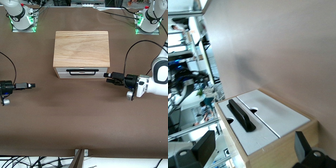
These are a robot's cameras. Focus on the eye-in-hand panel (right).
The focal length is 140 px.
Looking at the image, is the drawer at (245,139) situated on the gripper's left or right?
left
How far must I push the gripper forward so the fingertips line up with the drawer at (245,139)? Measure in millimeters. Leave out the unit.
144
